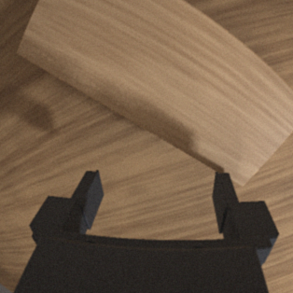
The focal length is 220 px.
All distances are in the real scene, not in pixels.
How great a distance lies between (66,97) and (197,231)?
0.153 meters

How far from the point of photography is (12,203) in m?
0.192

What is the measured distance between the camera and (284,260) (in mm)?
201

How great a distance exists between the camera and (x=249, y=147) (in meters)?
0.100

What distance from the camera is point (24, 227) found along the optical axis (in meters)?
0.208

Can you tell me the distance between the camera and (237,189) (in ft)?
0.508

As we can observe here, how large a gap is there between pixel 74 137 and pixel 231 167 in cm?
10.5

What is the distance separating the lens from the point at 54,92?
0.134 meters

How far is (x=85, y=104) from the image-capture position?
5.35 inches

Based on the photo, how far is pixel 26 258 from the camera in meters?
0.247

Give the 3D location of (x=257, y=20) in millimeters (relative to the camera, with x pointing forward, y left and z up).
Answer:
(99, -61, 74)

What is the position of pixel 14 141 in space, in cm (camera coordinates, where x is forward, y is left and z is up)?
(15.6, 10.8, 0.4)

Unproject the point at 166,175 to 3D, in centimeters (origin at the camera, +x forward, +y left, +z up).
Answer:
(15.5, -1.4, -2.1)

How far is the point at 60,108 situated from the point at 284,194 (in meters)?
0.186

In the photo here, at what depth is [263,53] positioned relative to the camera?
0.353 feet

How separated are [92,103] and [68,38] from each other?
5.4 centimetres
